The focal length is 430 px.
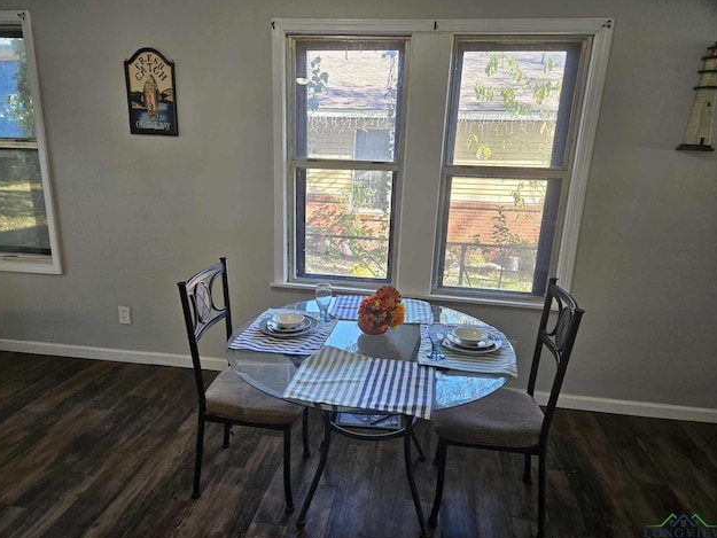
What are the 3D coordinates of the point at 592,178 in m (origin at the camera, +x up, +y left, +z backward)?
(0.45, -1.17, -2.18)

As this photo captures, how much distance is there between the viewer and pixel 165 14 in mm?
2275

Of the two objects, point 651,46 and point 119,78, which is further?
point 119,78

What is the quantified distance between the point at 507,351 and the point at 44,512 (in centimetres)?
187

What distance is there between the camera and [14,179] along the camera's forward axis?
8.91 ft

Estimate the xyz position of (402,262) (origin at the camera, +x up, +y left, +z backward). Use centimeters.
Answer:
(4, -24, -244)

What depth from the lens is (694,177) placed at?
2.11 metres

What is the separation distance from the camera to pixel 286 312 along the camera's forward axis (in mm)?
1896

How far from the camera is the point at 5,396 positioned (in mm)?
2413

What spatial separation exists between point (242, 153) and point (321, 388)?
156cm

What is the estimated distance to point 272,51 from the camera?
2240 millimetres

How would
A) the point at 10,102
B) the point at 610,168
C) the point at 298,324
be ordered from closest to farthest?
1. the point at 298,324
2. the point at 610,168
3. the point at 10,102

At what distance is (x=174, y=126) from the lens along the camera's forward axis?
2.41 m

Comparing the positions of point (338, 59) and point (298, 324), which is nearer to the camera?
point (298, 324)

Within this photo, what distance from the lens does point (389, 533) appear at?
5.30ft

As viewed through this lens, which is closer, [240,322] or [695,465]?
[695,465]

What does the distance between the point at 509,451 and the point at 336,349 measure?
727mm

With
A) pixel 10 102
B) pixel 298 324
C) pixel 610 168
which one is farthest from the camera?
pixel 10 102

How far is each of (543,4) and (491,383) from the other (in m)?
1.79

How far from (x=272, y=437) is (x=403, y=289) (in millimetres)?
1045

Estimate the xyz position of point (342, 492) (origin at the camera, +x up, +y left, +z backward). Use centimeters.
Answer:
(-93, 7, -181)

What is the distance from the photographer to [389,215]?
2.46 metres

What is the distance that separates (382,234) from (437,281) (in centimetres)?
42
